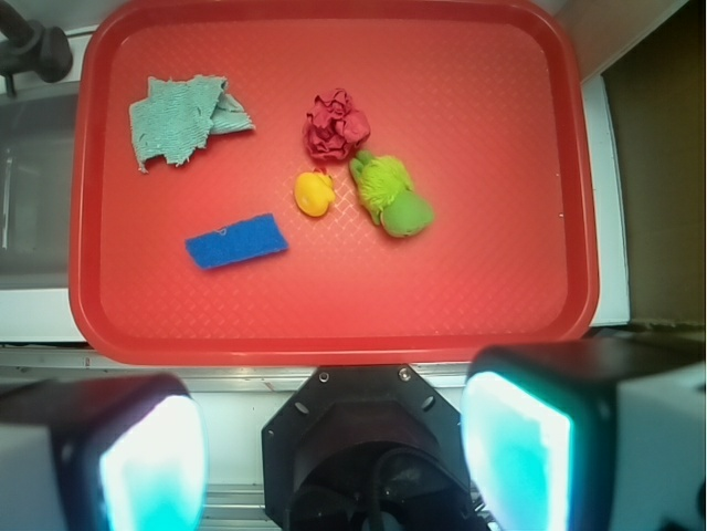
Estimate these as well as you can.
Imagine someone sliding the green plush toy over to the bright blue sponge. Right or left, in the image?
left

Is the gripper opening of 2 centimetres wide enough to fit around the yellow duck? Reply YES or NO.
NO

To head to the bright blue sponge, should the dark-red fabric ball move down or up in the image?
down

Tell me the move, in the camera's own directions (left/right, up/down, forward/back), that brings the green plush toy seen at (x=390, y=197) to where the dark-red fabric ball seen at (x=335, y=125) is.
left 3.9 centimetres, then up 5.3 centimetres, then forward 0.3 centimetres

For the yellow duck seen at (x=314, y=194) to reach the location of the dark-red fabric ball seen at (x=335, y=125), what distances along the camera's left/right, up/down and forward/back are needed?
right 1.5 centimetres, then up 4.9 centimetres, then back 0.4 centimetres

